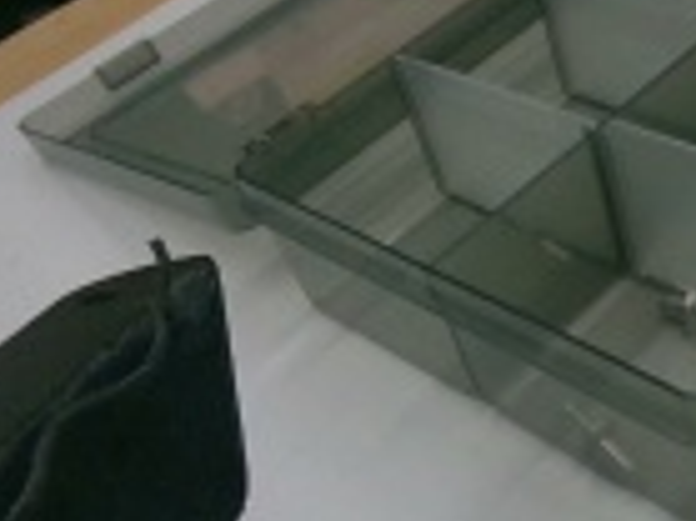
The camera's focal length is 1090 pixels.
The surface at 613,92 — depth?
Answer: It's roughly 0.284 m from the lens.
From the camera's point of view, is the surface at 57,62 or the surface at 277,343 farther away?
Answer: The farther one is the surface at 57,62.
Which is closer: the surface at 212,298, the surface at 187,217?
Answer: I'd say the surface at 212,298.
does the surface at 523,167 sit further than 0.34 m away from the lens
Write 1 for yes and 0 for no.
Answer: 0
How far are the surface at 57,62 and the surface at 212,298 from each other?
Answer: They're about 0.397 m apart.
